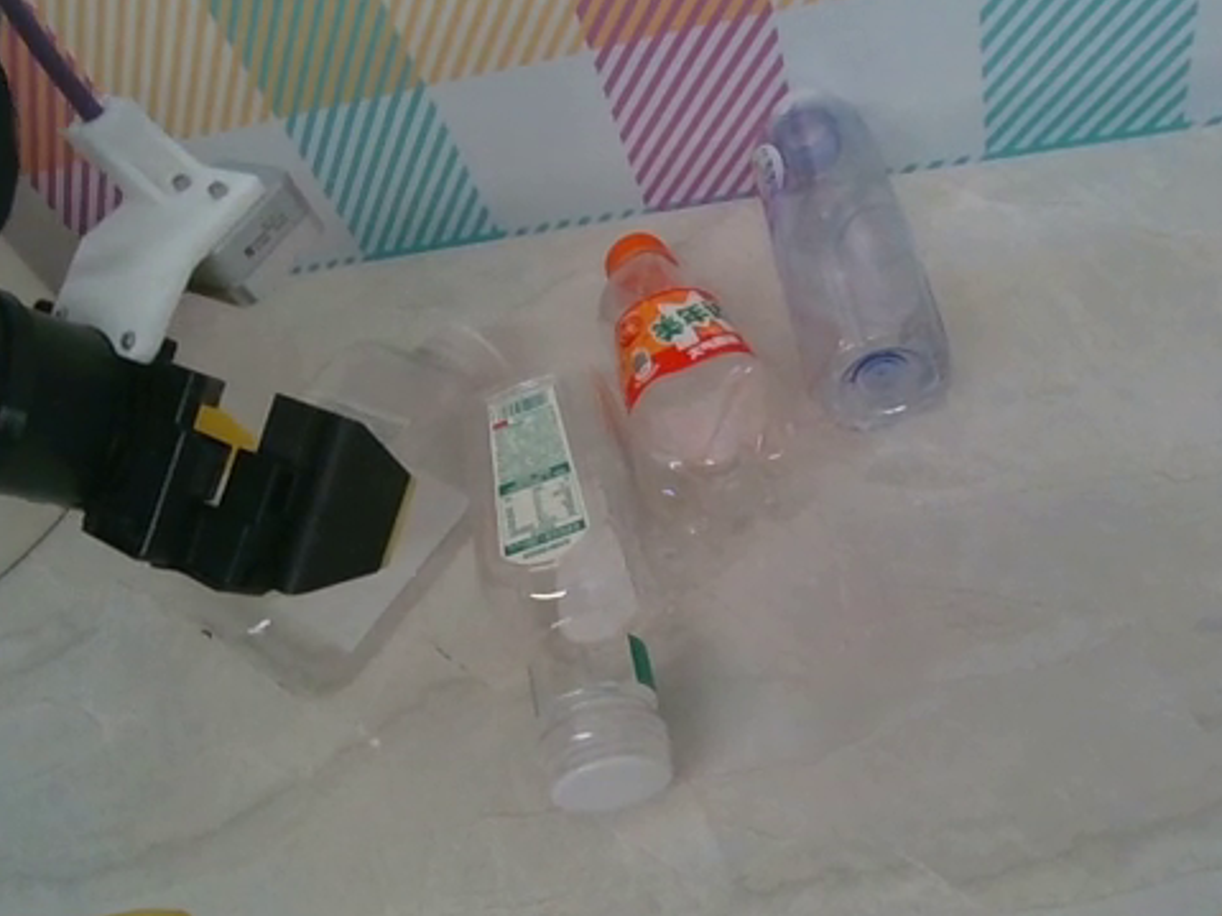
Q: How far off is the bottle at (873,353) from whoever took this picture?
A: 0.363 m
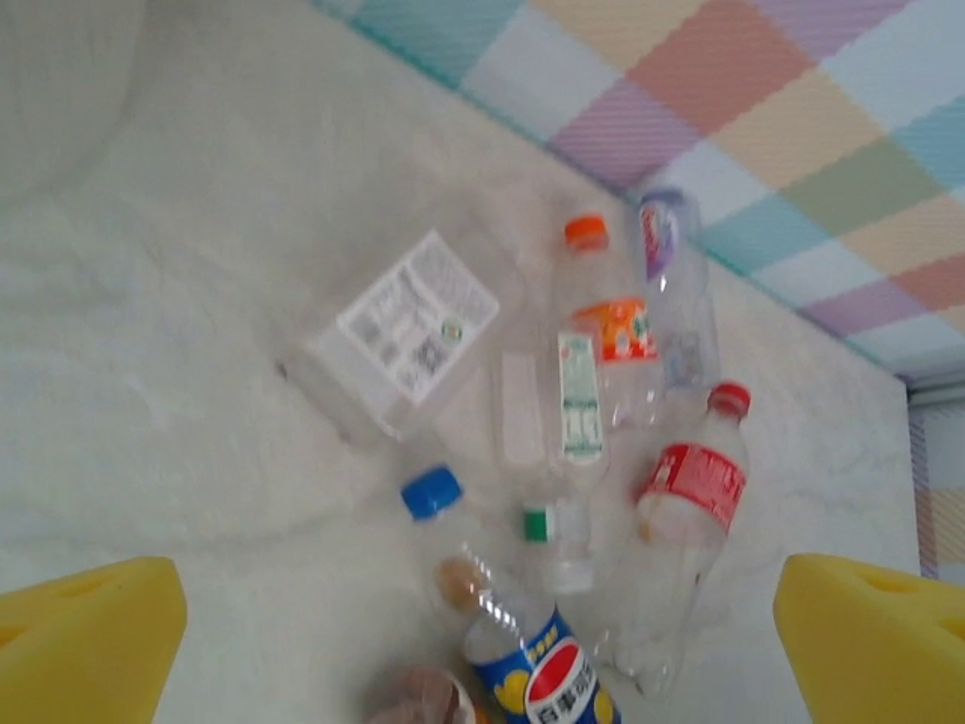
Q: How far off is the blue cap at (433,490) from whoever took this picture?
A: 0.306 m
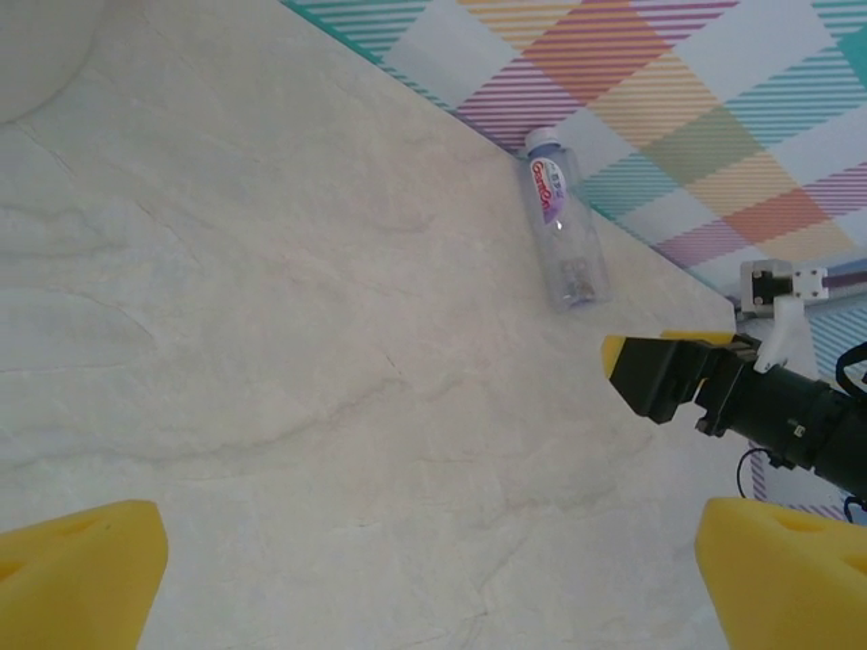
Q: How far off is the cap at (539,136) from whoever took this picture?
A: 0.535 m
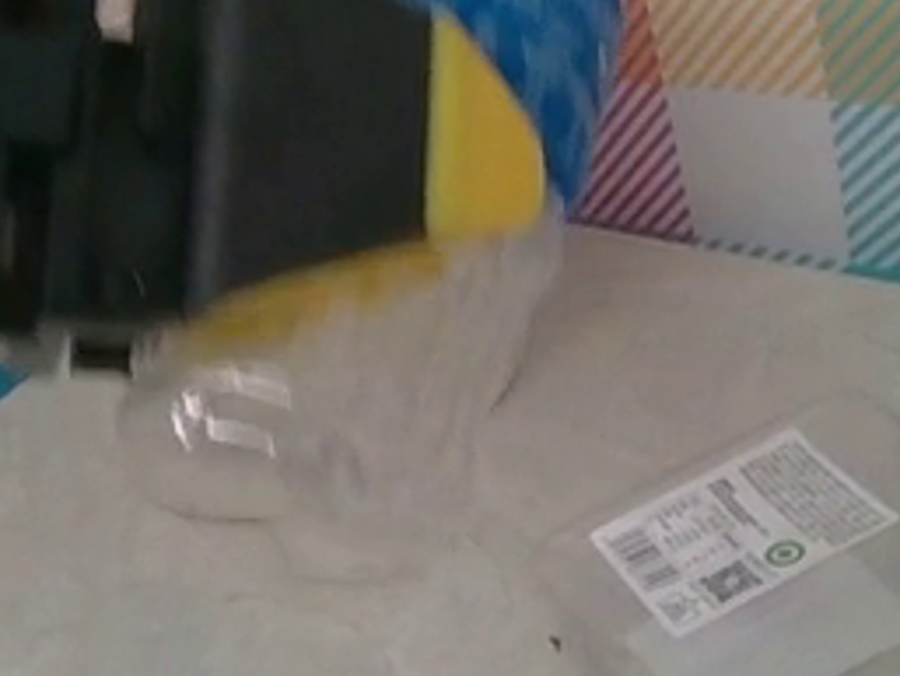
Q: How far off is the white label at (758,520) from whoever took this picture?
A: 0.457 m
